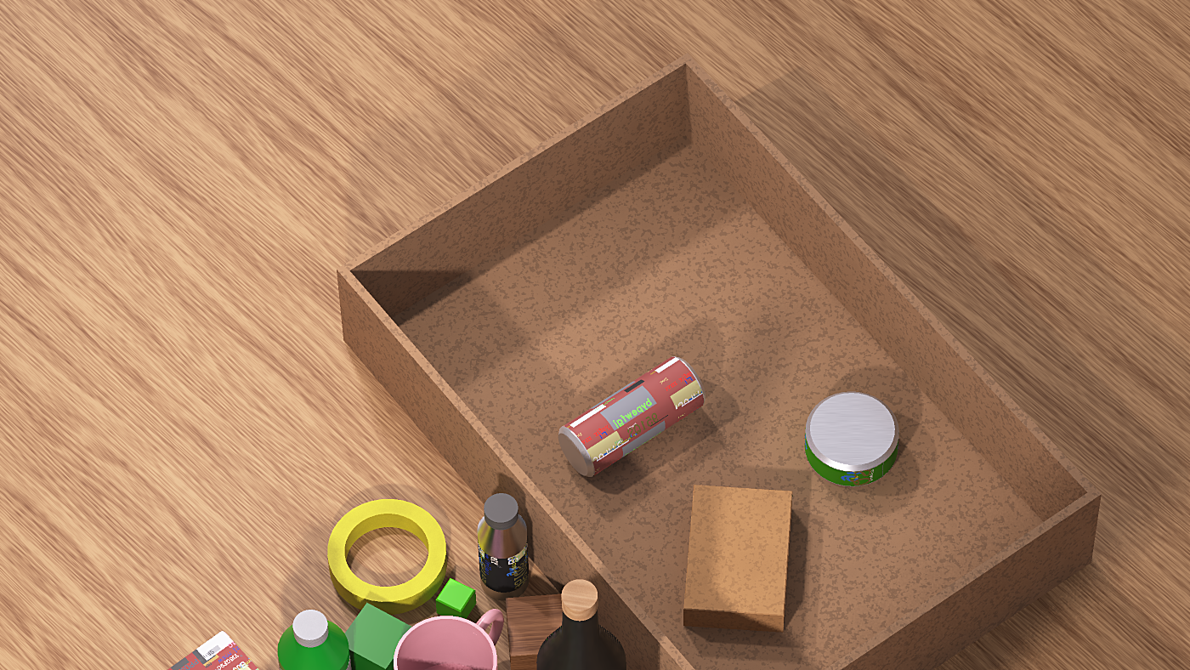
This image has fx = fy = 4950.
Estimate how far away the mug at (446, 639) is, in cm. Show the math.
True size ≈ 8.6 cm
Edges: (401, 639), (498, 639)
Size in pixels = 498 - 401 = 97 px
Distance from the camera = focal length * true size / size in pixels = 4950 * 8.6 / 97 = 438.9 cm
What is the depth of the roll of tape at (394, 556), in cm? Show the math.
True size ≈ 10.7 cm
Edges: (327, 556), (446, 556)
Size in pixels = 446 - 327 = 119 px
Distance from the camera = focal length * true size / size in pixels = 4950 * 10.7 / 119 = 445.1 cm
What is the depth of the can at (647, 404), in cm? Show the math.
True size ≈ 14.1 cm
Edges: (567, 457), (696, 374)
Size in pixels = sqrt((696 - 567)^2 + (457 - 374)^2) = 153 px
Distance from the camera = focal length * true size / size in pixels = 4950 * 14.1 / 153 = 456.2 cm
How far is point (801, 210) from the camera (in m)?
4.56
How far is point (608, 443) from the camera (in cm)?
447.0
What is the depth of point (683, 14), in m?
4.79
